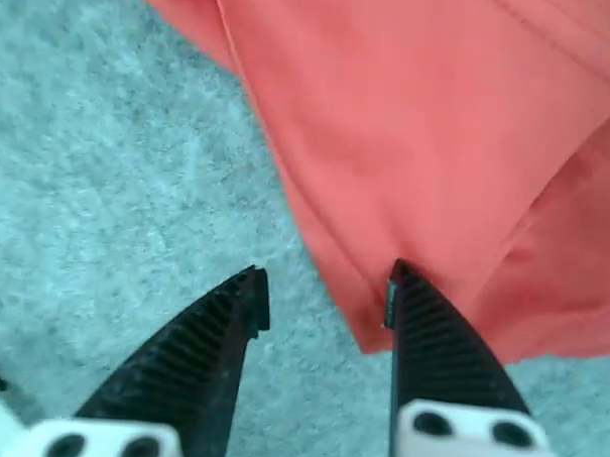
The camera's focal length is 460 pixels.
Give me the depth of the spot at (81, 148). (Unit: cm)
Answer:
14.4 cm
Give me the depth of the spot at (495, 167). (Unit: cm)
Answer:
13.6 cm
Give me the depth of the spot at (312, 387). (Unit: cm)
Answer:
19.6 cm
Give me the depth of the spot at (59, 162). (Unit: cm)
Answer:
14.6 cm
